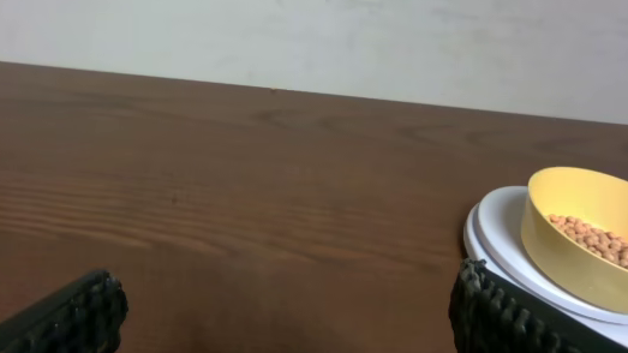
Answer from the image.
<question>Relative to the gripper, is the pale-yellow bowl near (581, 193) on the left?</question>
<answer>no</answer>
<question>How far does the TCP still need to travel forward to reach the level of the pale-yellow bowl near (581, 193)?</question>
<answer>Approximately 206 mm.</answer>
